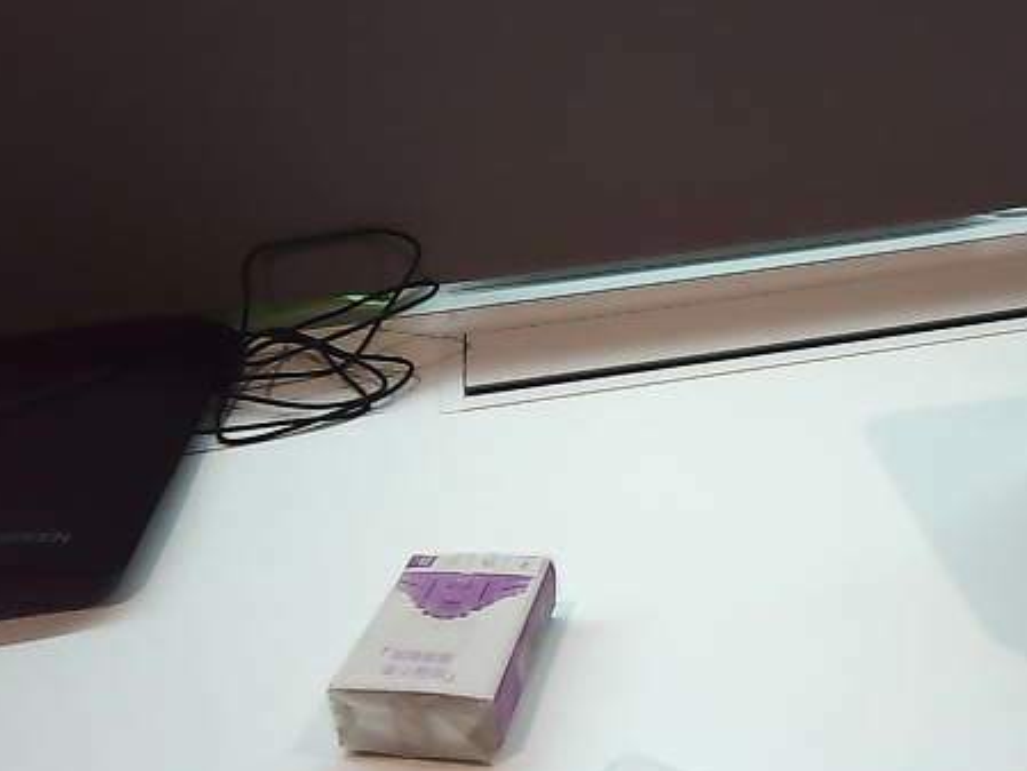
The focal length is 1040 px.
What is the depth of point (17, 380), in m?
0.58
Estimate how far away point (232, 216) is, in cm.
63.7
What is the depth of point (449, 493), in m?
0.48
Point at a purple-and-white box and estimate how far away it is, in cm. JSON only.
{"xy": [428, 687], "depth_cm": 32.0}
